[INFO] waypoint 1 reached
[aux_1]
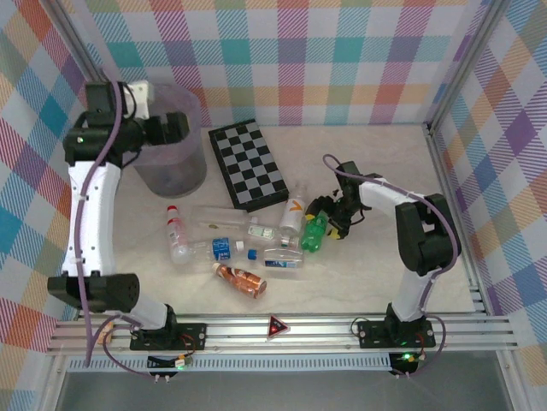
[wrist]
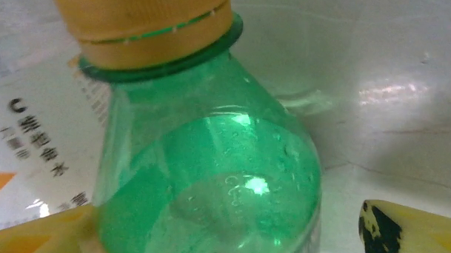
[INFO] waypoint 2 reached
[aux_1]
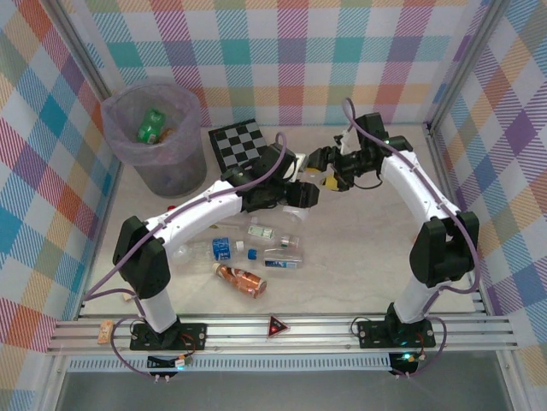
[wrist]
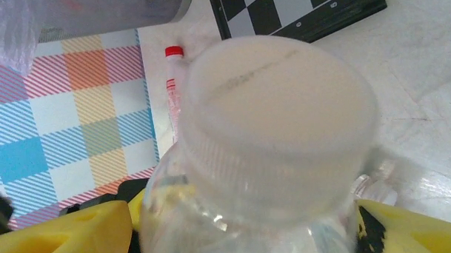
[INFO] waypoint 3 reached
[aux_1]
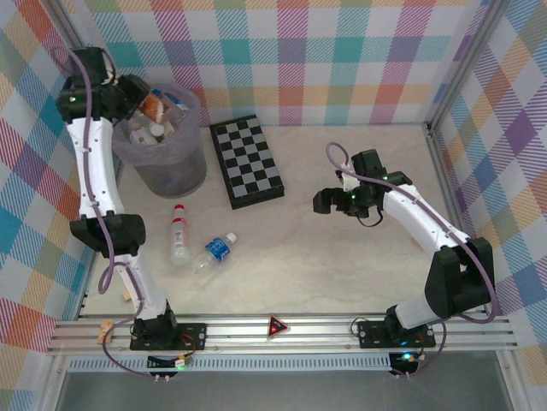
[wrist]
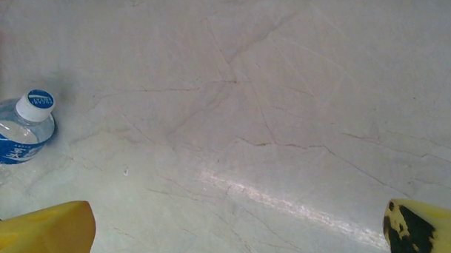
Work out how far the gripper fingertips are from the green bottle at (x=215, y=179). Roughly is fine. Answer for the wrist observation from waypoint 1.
About 21 mm.

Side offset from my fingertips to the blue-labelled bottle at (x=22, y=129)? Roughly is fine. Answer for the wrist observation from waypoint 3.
Left 225 mm.

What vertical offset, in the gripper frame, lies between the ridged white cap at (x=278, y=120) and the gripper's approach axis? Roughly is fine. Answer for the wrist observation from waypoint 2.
Up 36 mm.

